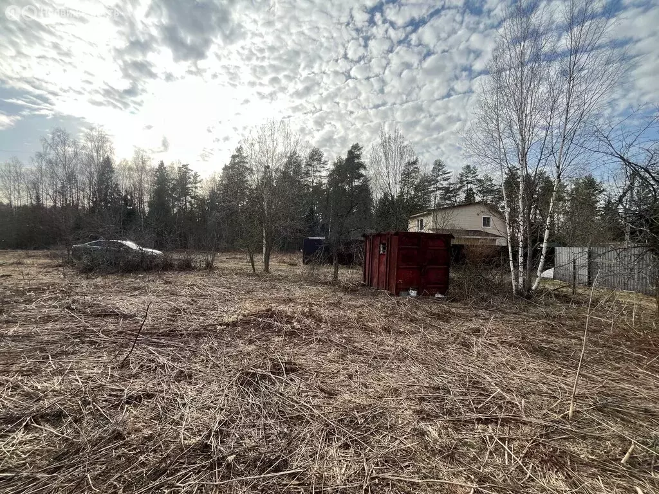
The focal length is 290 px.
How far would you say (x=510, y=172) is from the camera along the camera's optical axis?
31.0 feet

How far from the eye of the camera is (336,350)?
163 inches

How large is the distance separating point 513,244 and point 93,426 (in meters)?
11.3

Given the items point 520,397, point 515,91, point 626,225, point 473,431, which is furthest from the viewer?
point 515,91

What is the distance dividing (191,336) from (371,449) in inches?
134

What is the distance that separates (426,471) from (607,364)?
3748 millimetres

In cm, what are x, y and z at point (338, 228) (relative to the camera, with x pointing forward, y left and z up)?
(1758, -52, 109)

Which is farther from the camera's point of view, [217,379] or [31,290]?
[31,290]

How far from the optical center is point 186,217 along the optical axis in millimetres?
29797

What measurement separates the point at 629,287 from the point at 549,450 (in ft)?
18.9

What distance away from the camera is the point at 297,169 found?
19.4 meters

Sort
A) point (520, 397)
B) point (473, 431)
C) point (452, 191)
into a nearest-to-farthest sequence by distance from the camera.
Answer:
point (473, 431) < point (520, 397) < point (452, 191)

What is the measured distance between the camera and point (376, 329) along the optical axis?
5.20 m

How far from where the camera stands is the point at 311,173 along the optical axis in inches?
1442

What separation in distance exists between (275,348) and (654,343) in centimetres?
579

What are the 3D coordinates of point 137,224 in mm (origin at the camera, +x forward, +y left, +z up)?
(14688, 9568, 1106)

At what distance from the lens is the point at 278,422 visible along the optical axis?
244 centimetres

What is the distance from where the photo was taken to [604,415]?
2654 millimetres

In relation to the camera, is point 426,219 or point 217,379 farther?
point 426,219

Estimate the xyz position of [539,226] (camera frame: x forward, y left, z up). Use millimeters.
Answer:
(9180, -6541, 631)

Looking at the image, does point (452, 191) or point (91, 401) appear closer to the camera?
point (91, 401)

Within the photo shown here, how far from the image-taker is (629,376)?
3594 mm

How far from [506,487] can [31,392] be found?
155 inches
